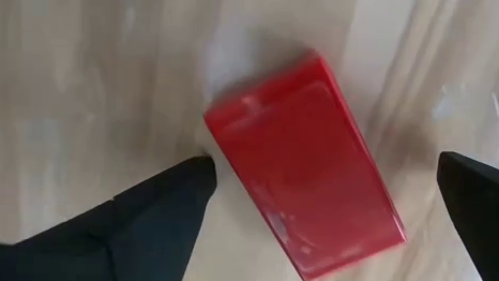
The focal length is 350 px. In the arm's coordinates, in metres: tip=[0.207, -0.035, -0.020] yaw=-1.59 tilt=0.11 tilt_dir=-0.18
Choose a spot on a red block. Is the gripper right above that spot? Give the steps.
Red block: at (306, 171)
Where the gripper would land: (331, 164)
Offset right in the image ≈ -0.008 m
Offset up in the image ≈ 0.008 m, after correcting for the viewing angle (in raw pixels, the point is below the landing spot)
Image right, in the arm's axes = (cos(yaw), sin(yaw)) = (cos(-1.59), sin(-1.59)) = (-0.019, -1.000)
Image up, in the arm's axes = (-sin(yaw), cos(yaw)) = (1.000, -0.019)
Move = offset right × image right + offset up × image up = -0.008 × (-0.019, -1.000) + 0.008 × (1.000, -0.019) = (0.008, 0.008) m
Goal = tip + move = (0.207, -0.035) + (0.008, 0.008) = (0.215, -0.027) m
Length of the move = √(0.008² + 0.008²) = 0.011 m
Lined up (within 0.02 m)? 0.011 < 0.02, so yes
